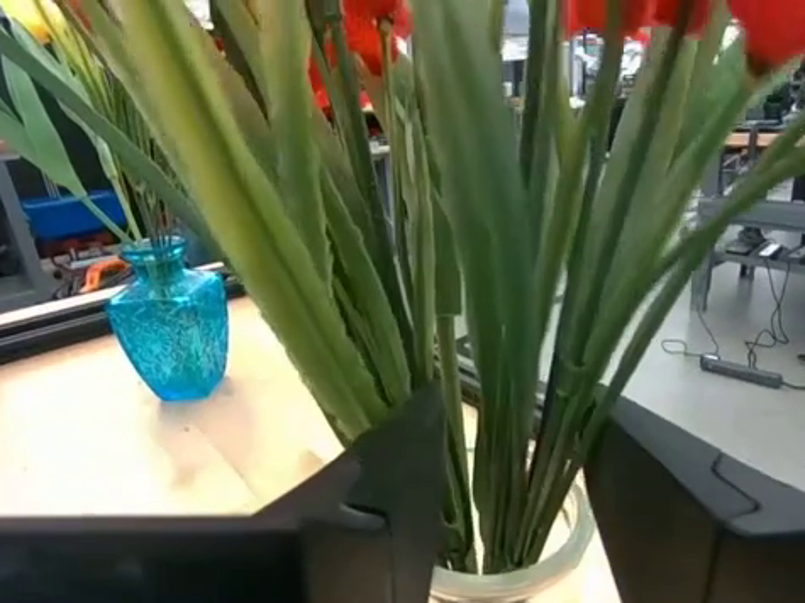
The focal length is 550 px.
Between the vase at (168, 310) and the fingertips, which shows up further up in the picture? the vase at (168, 310)
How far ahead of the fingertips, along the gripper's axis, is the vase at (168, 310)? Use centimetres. 29.1 centimetres
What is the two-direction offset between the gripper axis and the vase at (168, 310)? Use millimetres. 235 millimetres left and 92 millimetres down
